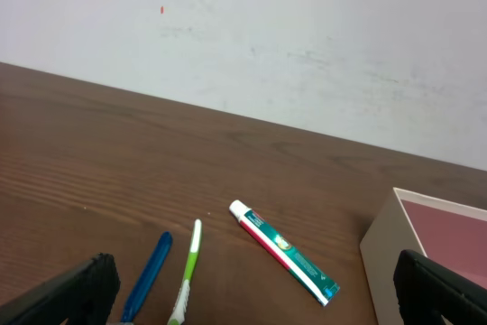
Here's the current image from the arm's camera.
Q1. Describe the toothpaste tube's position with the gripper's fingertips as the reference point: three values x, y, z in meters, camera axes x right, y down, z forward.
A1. 0.070, 0.085, 0.189

